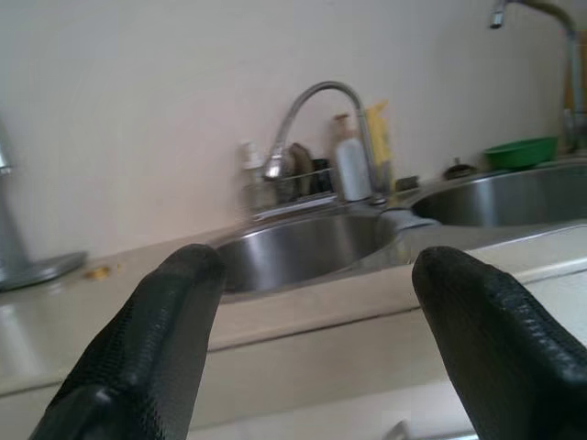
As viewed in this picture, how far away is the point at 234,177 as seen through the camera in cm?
85.2

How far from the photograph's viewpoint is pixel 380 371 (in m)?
0.321

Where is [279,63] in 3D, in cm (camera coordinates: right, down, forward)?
(-3.4, -34.3, 82.0)

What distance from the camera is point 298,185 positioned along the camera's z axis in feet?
2.606

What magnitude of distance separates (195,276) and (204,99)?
0.822 metres

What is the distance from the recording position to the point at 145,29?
0.821 metres

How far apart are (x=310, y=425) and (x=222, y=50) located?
76.0 centimetres

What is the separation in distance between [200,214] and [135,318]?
0.827 metres

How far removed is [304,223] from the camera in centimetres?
76.9

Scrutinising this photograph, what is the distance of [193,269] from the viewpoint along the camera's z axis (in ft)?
0.270

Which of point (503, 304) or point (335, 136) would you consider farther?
point (335, 136)

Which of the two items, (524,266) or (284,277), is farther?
(284,277)

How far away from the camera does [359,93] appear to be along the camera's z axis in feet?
2.689

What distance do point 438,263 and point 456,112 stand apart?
2.782ft

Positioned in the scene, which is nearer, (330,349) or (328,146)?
(330,349)

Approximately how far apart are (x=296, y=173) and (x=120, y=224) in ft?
1.424

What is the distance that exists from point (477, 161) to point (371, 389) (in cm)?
68.8

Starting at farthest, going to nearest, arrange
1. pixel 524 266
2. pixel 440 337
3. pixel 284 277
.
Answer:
pixel 284 277 → pixel 524 266 → pixel 440 337

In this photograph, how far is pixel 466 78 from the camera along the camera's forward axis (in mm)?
825

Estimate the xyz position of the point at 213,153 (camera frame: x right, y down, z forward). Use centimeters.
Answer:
(-18.4, -14.9, 84.5)

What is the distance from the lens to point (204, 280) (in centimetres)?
8.6

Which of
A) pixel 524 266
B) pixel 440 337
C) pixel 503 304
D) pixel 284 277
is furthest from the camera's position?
pixel 284 277

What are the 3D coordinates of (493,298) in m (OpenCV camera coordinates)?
(0.037, 0.015, 0.069)
